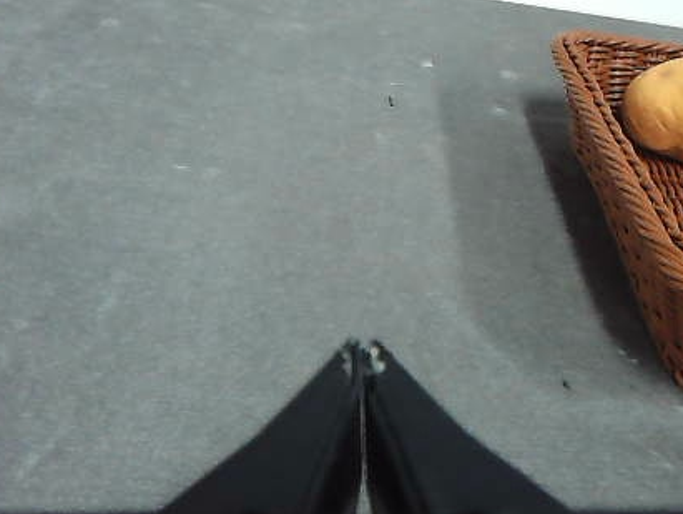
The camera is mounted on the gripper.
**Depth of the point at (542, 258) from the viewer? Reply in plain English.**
About 37.6 centimeters from the camera.

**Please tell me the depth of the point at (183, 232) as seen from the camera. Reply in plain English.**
35.2 centimeters or so.

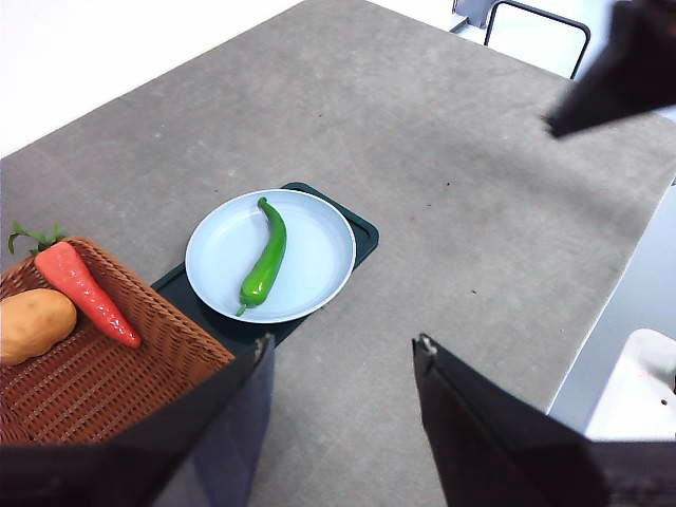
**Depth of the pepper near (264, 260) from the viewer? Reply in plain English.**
About 56.9 centimeters from the camera.

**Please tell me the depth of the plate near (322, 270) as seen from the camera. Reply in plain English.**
58.4 centimeters or so.

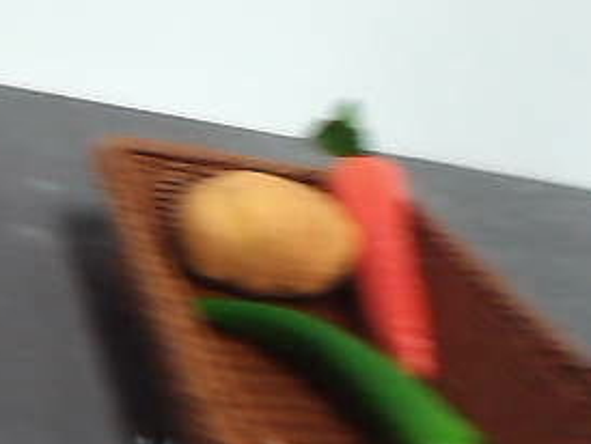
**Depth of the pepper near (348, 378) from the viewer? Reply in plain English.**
About 41.8 centimeters from the camera.

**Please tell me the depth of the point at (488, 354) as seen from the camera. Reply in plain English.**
46.7 centimeters or so.

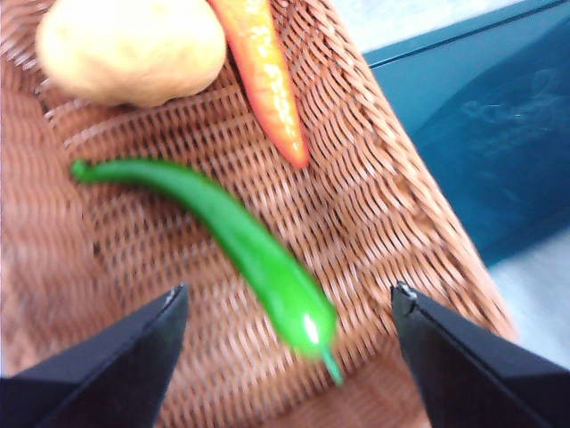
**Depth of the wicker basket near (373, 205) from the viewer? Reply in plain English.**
About 22.0 centimeters from the camera.

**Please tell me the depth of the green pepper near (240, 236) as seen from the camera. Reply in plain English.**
20.4 centimeters or so.

